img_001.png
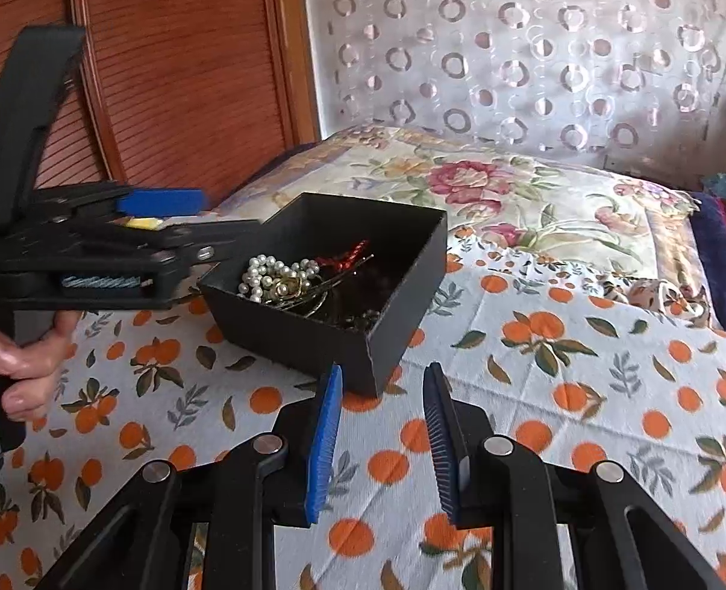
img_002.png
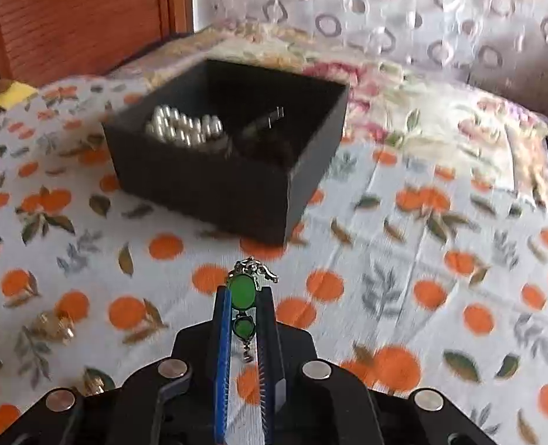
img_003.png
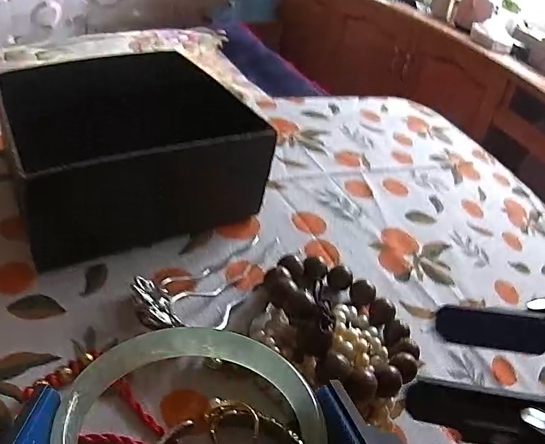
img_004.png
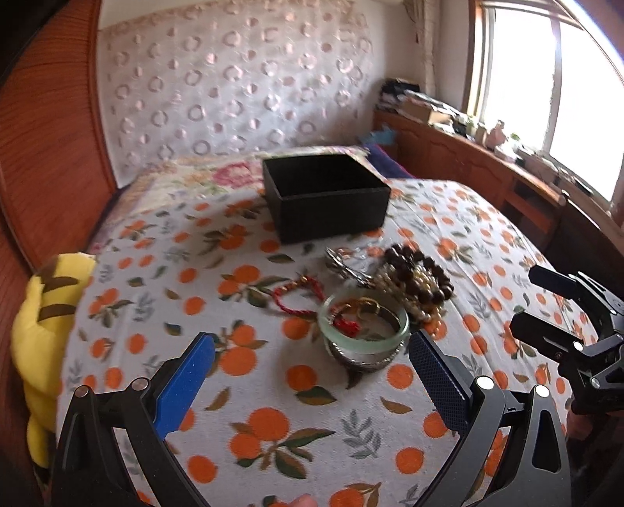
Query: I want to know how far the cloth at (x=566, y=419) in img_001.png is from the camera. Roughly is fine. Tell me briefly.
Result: Its depth is about 18 centimetres.
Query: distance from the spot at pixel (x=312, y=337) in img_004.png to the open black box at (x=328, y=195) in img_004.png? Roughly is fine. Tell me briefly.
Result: Somewhere around 13 centimetres.
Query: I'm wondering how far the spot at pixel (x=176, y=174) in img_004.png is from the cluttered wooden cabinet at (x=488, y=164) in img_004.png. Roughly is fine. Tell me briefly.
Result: Roughly 173 centimetres.
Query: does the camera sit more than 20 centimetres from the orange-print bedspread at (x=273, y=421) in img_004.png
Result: No.
